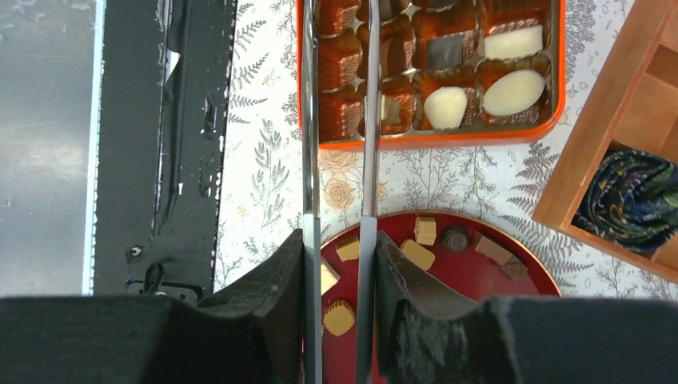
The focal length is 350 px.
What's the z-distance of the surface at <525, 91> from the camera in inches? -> 8.5 inches
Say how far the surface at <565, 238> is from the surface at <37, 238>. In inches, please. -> 20.7 inches
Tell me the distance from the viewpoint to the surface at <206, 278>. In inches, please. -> 13.6 inches
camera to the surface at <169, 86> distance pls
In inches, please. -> 12.8 inches
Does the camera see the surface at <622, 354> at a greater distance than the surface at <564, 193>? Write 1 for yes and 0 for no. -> 0
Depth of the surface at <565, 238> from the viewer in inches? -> 13.6 inches
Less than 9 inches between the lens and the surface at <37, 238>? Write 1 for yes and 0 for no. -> 0
